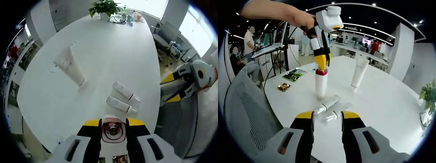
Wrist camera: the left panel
A straight line from the white desk seen at (112,51) to the white tube seen at (69,65) would be twenty-eight centimetres long.
A straight line from the surface at (144,114) to the surface at (158,71) would be twenty-six centimetres long.
A straight line from the surface at (79,114) to the surface at (72,50) would be thirty-nine centimetres long.
A straight line from the surface at (143,32) to the surface at (143,93) would be sixty-six centimetres long.
The white tube seen at (69,65) lies at roughly sixteen centimetres from the camera.
